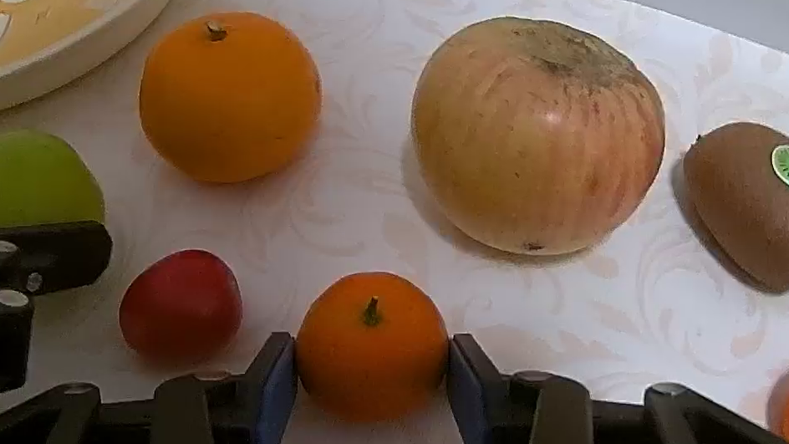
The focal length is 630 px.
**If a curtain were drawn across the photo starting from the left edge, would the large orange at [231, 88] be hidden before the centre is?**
Yes

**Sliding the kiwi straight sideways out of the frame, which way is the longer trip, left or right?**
Left

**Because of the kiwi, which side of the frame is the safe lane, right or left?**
Left

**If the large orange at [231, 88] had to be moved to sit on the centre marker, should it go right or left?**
Right

